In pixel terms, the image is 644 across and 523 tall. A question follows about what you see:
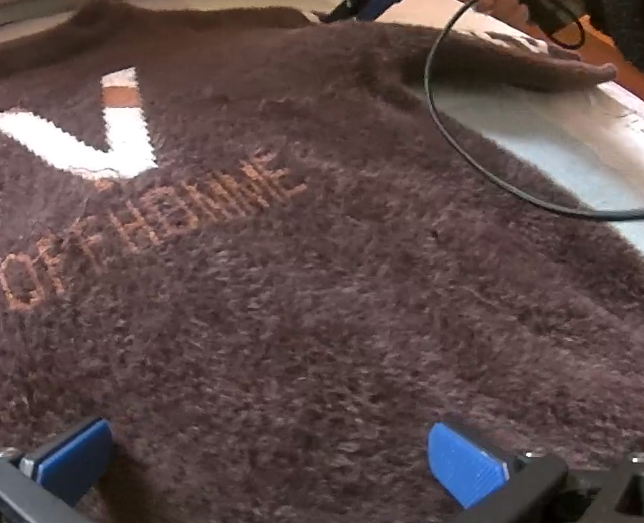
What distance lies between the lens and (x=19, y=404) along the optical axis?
0.132m

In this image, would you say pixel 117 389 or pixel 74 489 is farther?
pixel 117 389

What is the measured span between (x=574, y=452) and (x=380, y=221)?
0.134 metres

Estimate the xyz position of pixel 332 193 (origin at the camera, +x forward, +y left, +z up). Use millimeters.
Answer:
(235, -5, 33)

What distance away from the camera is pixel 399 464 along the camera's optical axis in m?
0.146

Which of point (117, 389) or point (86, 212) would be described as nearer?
point (117, 389)

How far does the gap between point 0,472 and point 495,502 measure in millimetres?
94

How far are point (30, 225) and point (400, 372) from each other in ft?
0.553

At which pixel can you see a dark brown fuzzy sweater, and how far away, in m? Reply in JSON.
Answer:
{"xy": [249, 284], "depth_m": 0.186}

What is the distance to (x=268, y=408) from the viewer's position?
15.1cm

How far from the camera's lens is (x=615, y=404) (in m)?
0.179

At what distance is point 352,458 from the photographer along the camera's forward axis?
14.5 cm

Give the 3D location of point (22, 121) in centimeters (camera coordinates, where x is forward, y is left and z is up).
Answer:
(24.5, 17.7, 8.9)

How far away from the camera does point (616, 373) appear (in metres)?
0.191

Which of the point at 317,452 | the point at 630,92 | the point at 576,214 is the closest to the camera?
the point at 317,452

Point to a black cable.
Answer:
[498,183]

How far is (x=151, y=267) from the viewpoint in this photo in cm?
18.3

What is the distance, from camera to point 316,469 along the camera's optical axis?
140 mm

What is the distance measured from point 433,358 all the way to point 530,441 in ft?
0.164
